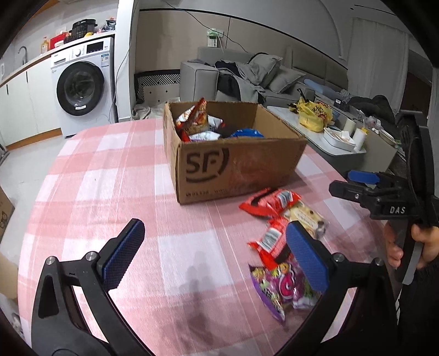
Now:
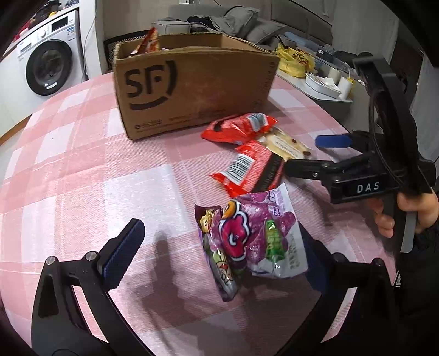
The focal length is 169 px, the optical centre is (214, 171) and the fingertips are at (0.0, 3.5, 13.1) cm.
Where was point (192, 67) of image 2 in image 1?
[241, 154]
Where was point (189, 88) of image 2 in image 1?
[235, 169]
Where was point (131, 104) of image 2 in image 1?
[187, 178]
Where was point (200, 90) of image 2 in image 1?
[243, 170]
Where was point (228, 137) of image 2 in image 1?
[262, 212]
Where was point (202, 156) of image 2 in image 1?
[240, 225]
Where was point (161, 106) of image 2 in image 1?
[210, 181]
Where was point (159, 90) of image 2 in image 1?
[212, 170]
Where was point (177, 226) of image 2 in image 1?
[220, 278]
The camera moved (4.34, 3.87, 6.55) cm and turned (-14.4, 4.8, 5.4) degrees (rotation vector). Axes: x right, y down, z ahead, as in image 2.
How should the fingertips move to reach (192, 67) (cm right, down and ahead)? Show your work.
Same point in image 1: (241, 154)
Lens distortion: too large to triangulate
Depth ≈ 18.5 cm
Right of the camera ≈ -2.8 cm
Down from the camera ≈ -13.2 cm
From the fingertips = (right, down, depth) - fingertips = (-2.8, -13.2, 18.5) - (0.0, 3.5, 13.1) = (-2.8, -16.7, 5.4) cm
Between the fingers? no
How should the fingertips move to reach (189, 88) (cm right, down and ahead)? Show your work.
Same point in image 1: (235, 169)
Lens distortion: too large to triangulate
Depth ≈ 20.9 cm
Right of the camera ≈ -3.3 cm
Down from the camera ≈ -11.4 cm
From the fingertips = (right, down, depth) - fingertips = (-3.3, -11.4, 20.9) - (0.0, 3.5, 13.1) = (-3.3, -14.9, 7.8) cm
Between the fingers? no
